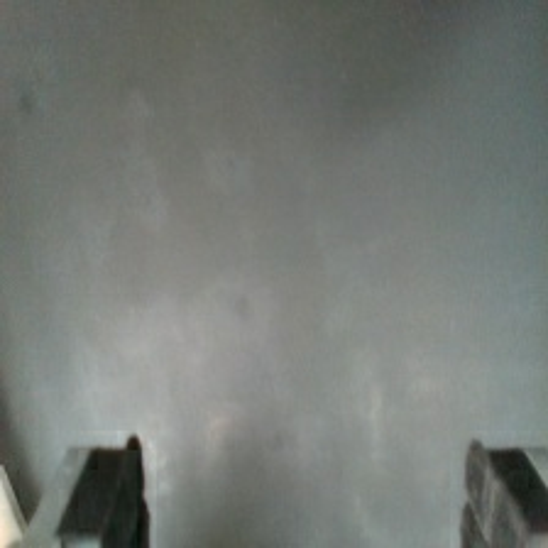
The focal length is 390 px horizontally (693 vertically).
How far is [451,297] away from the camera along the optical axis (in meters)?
0.136

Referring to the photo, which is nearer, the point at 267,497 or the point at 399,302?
the point at 399,302

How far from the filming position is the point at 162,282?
0.146 metres

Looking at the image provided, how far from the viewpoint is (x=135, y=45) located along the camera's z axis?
0.419 ft

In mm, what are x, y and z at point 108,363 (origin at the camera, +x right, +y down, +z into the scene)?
(-68, 21, 157)

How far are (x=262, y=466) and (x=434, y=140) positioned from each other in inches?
3.78

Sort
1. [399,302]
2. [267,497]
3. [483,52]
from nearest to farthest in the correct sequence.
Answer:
[483,52] → [399,302] → [267,497]

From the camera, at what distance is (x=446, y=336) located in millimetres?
139

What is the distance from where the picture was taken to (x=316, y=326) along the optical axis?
0.144 metres

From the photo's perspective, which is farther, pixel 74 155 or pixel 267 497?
pixel 267 497

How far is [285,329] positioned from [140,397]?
6.3 centimetres

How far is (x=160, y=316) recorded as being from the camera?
0.149 meters

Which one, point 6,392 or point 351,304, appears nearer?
point 351,304

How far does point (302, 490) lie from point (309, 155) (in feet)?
0.261

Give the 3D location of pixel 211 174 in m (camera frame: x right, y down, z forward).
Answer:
(-0.023, -0.019, 0.135)

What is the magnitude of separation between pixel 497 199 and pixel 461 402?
45mm

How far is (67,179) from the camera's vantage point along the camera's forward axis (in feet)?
0.461

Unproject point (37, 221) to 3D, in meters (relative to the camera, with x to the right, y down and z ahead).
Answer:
(-0.090, -0.010, 0.146)

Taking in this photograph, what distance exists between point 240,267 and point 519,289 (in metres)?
0.097

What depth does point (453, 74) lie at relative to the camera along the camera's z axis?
0.394ft

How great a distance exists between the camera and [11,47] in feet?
0.433

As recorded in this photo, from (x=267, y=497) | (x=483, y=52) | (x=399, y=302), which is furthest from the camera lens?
(x=267, y=497)

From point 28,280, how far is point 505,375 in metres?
0.181
